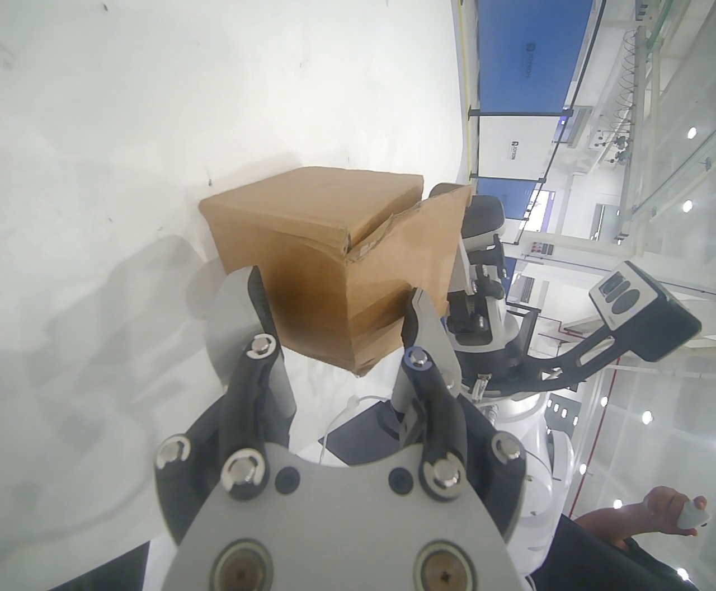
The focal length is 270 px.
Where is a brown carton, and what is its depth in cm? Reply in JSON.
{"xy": [342, 245], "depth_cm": 9.2}
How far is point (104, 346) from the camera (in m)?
0.102
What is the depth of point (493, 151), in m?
4.040
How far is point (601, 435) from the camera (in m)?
5.159
